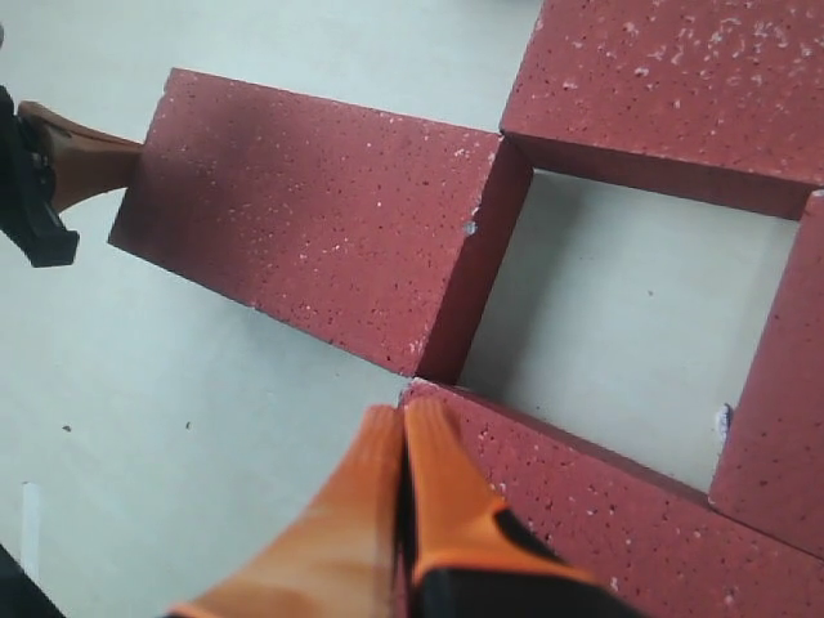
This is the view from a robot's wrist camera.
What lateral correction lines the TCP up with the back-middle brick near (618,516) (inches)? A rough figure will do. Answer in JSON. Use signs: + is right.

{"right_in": 3}

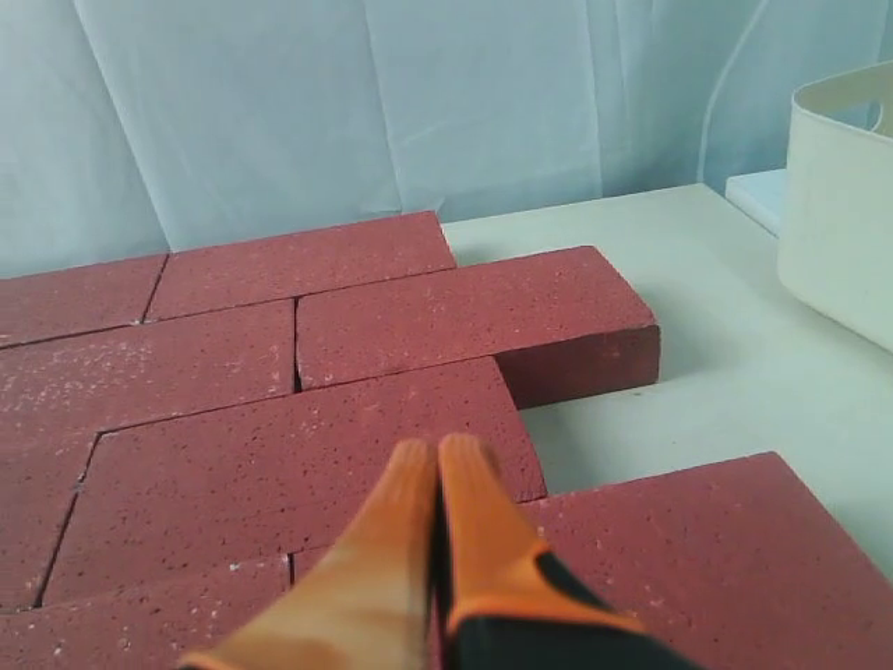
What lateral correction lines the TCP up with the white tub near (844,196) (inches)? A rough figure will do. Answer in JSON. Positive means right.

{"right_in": 10}

